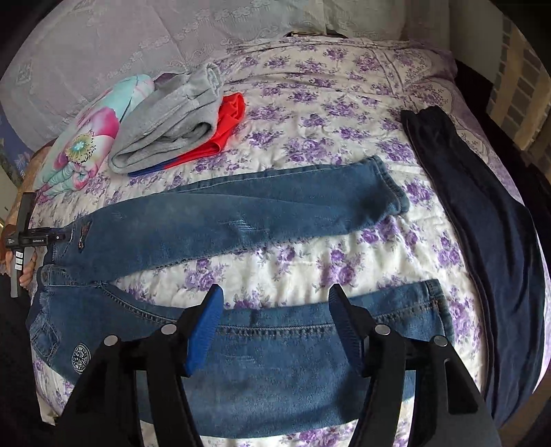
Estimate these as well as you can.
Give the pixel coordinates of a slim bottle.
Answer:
Can't see any slim bottle
Point to a purple-flowered bedspread, then give the depth in cm.
Answer:
[344, 113], 36.6 centimetres
